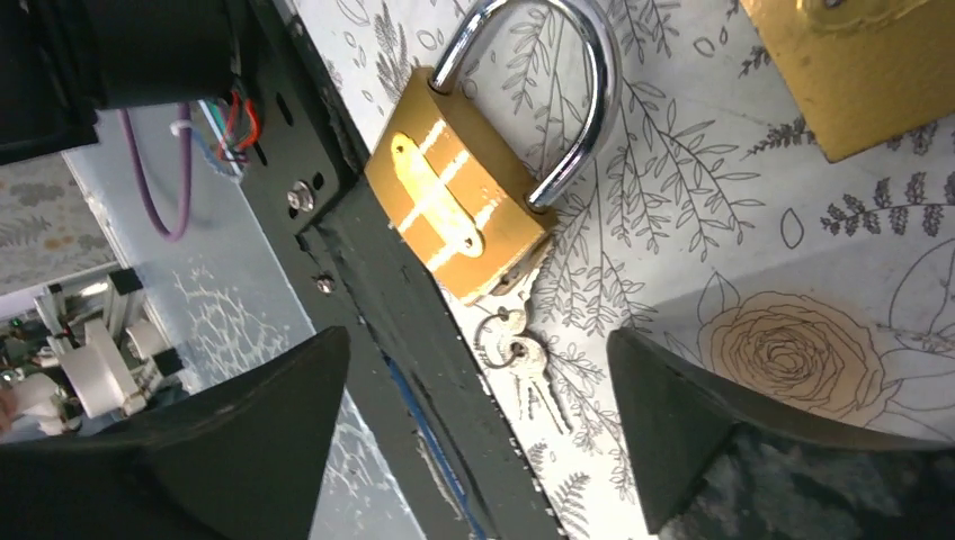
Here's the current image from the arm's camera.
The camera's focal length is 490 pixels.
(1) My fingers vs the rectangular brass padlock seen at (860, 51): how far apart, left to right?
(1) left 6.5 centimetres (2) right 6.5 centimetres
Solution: (2) right 6.5 centimetres
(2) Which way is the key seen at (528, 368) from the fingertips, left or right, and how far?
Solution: Right 1.9 centimetres.
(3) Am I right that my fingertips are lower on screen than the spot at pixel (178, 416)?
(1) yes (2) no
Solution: (2) no
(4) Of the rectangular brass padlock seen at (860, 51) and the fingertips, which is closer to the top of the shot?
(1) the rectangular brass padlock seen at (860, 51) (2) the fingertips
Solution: (1) the rectangular brass padlock seen at (860, 51)
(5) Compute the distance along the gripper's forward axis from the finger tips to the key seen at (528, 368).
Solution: 1.0 centimetres.
